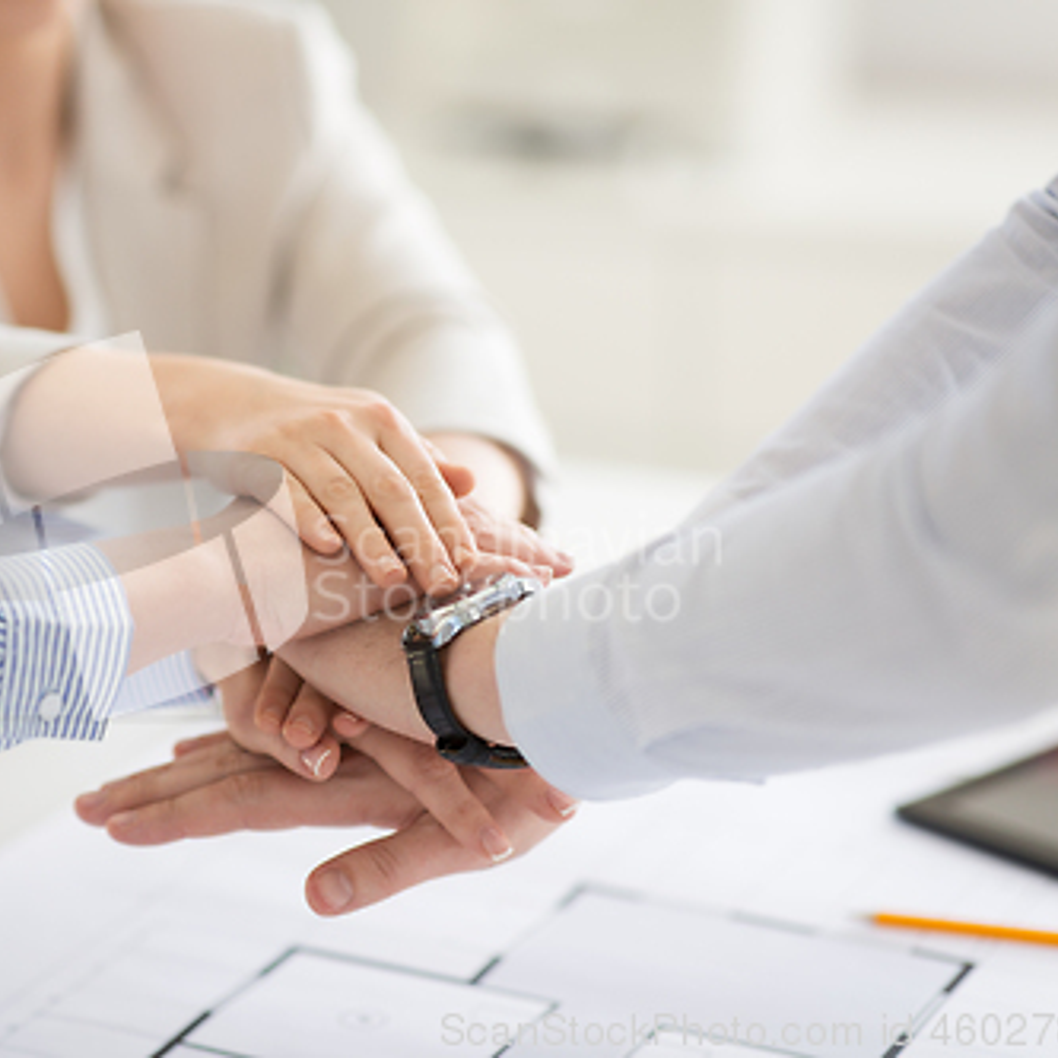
What's the distance to the point at 1053,608 from the camera position in centimetres? Digits only. -> 72.7
From where the camera stands, is the point at 897,630 or the black watch strap at 446,719 closer? -> point at 897,630
please estimate depth for the wristwatch at 436,684
Measure in centimetres. Digits only. -> 87.0
Distance, the black watch strap at 446,719 to the wristwatch at 436,684 in centimetres? Digits only. -> 1.4
the depth at the point at 338,443 in centimetres? Digits only. -> 94.8
Please tell me the depth of the point at 996,799 as seen from the camera. Measure in centimetres. Digits only. -> 98.1
